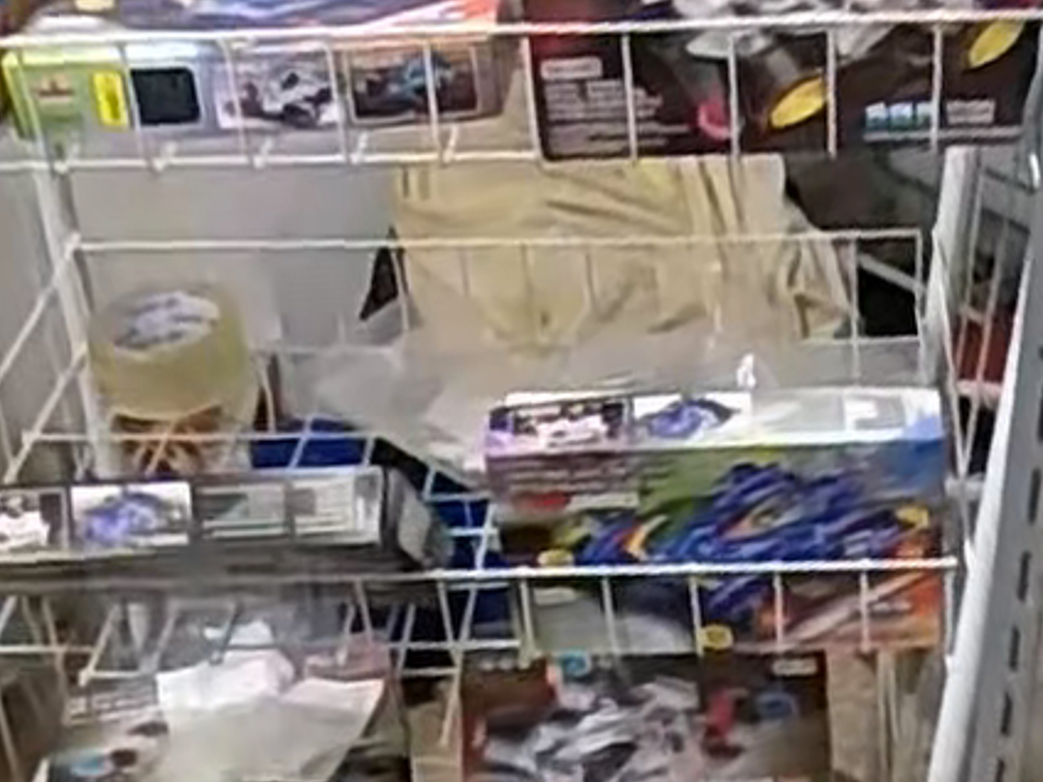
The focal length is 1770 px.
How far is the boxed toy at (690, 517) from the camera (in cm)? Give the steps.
Opposite edges: (492, 499), (946, 499)
Actual span ~ 24.1 cm
Span in the image = 946 - 492 = 454 px
Distance from the camera = focal length * actual span / span in the image = 1770 * 24.1 / 454 = 94.0 cm
